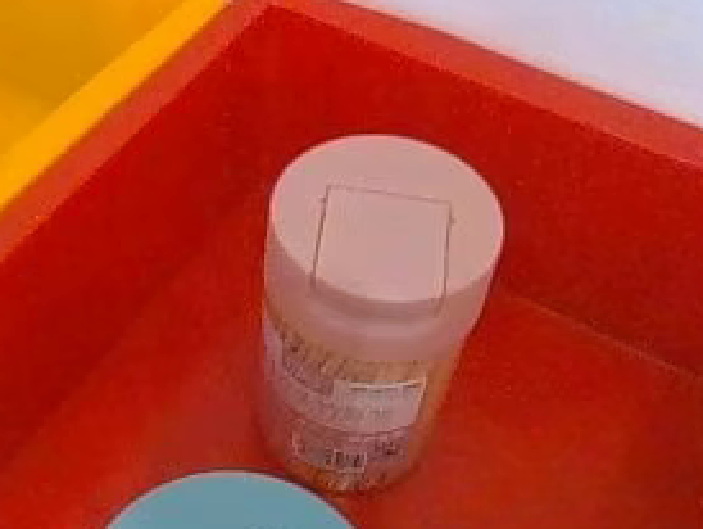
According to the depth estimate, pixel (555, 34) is 28 cm from the camera.
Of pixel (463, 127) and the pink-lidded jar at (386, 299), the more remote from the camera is pixel (463, 127).
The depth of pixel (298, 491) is 17 cm.
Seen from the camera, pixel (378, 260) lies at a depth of 21 cm.
